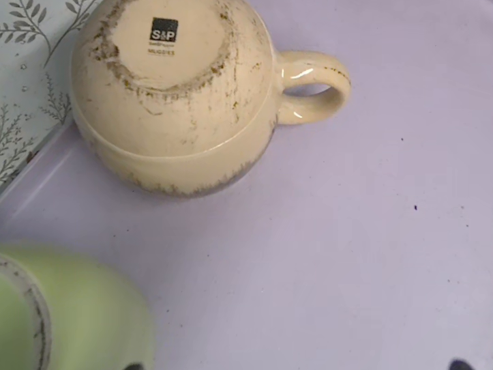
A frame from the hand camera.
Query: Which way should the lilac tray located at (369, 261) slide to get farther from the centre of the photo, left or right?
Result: right
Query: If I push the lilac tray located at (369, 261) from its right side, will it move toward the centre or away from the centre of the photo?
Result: toward the centre
